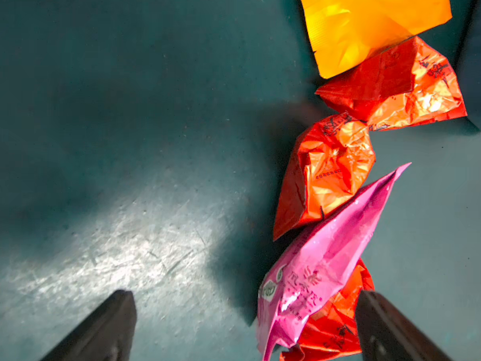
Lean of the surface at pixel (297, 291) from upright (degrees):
61 deg
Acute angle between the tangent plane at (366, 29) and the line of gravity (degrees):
69 deg
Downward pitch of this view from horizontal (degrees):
59 deg
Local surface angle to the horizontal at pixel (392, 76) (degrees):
75 deg
